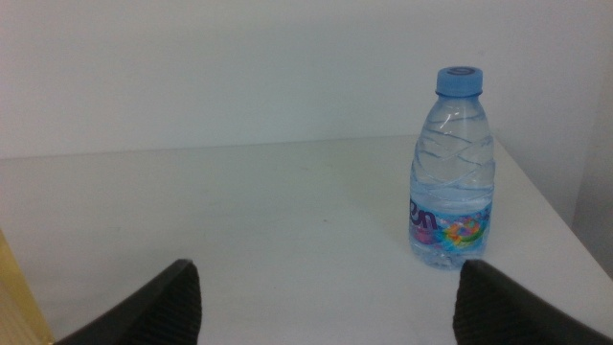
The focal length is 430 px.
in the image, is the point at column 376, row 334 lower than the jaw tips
yes
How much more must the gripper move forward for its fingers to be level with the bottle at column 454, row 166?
8.5 inches
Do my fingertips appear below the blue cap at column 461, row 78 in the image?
yes
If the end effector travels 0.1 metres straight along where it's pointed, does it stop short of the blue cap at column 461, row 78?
yes
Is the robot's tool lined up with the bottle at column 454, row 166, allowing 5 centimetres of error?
no
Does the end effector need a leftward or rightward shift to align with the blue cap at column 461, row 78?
right
